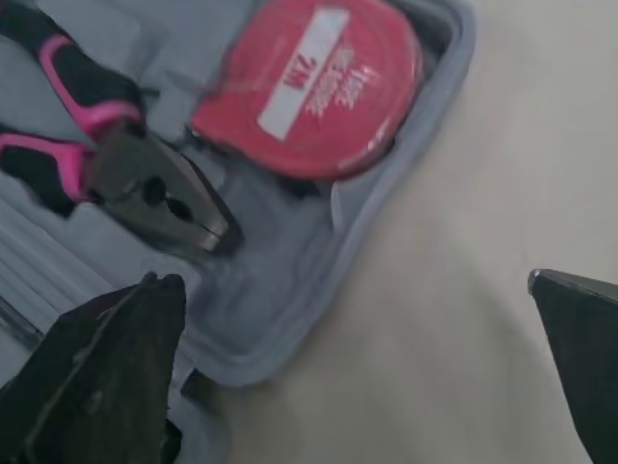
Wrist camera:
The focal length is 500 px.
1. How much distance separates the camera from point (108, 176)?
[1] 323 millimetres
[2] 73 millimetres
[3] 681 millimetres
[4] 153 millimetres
4
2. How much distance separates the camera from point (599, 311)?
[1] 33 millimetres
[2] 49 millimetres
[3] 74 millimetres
3
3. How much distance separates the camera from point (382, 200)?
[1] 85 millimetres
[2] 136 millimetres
2
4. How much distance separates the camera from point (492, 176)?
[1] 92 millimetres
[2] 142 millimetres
2
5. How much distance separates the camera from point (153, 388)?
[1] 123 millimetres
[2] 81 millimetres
2
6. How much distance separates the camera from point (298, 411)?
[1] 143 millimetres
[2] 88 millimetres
1
